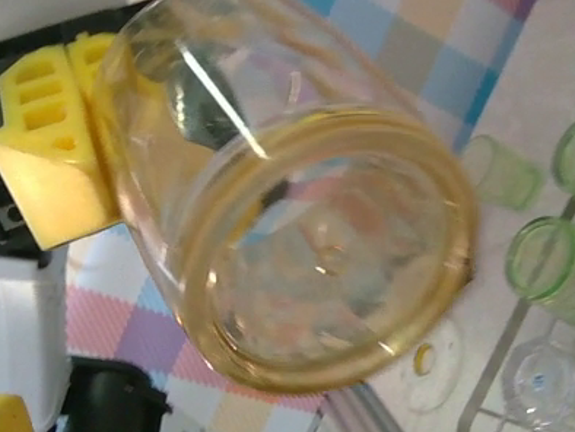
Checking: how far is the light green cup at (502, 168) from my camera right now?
roughly 65.0 cm
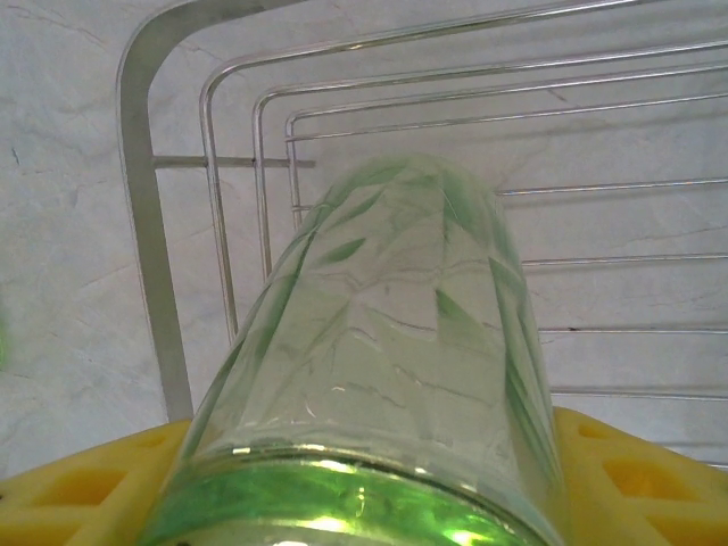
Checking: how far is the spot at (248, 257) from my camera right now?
roughly 24.0 cm
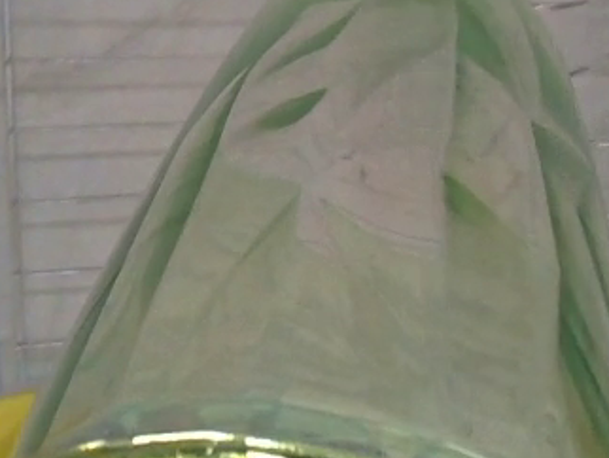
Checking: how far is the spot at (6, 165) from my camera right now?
roughly 33.1 cm
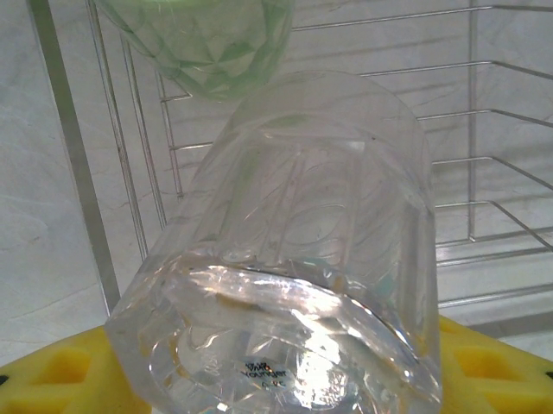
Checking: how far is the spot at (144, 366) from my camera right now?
roughly 6.4 cm
